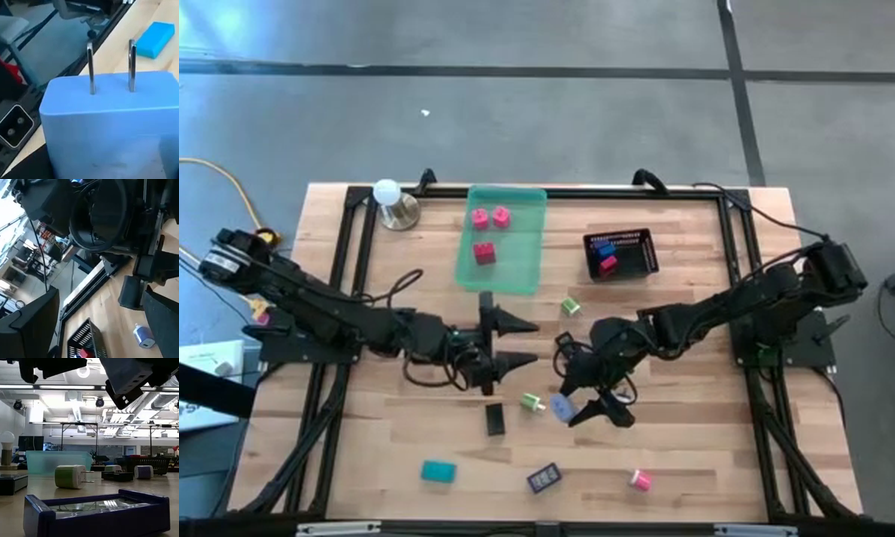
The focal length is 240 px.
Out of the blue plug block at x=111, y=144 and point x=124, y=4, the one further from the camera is point x=124, y=4.
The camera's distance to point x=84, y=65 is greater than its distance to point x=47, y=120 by 12.4 in.
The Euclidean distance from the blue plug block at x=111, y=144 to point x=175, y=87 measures 1.1 in.
